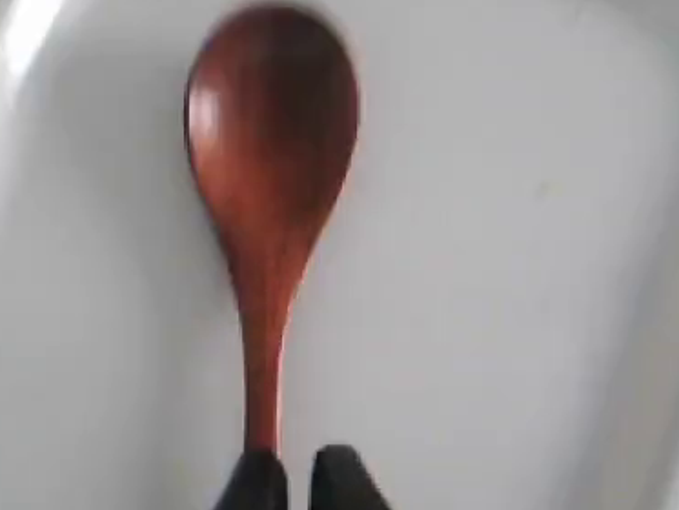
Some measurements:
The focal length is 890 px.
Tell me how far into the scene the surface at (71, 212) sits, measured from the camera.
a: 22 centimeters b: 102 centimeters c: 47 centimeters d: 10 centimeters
a
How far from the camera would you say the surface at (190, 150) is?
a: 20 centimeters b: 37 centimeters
a
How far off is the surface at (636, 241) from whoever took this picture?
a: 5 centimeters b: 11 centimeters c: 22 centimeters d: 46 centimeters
c
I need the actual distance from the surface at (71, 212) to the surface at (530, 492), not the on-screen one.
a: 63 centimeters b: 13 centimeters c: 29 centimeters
b
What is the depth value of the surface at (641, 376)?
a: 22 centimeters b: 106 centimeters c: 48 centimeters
a
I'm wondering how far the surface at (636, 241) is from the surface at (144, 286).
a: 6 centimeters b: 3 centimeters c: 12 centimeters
c
